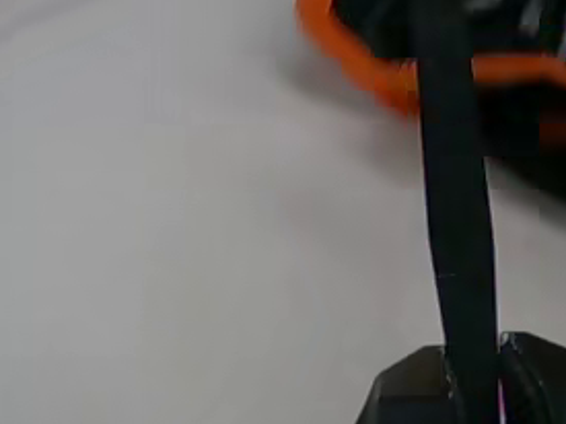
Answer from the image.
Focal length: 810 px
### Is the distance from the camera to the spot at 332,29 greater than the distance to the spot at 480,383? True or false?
True

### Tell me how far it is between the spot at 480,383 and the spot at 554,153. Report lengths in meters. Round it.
Approx. 0.13 meters

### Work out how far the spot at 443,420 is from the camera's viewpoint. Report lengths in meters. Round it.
Approx. 0.07 meters

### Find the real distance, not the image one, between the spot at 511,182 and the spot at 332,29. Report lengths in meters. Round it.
Approx. 0.07 meters

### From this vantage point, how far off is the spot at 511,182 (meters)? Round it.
Approx. 0.20 meters

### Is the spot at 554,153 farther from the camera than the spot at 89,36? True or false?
False

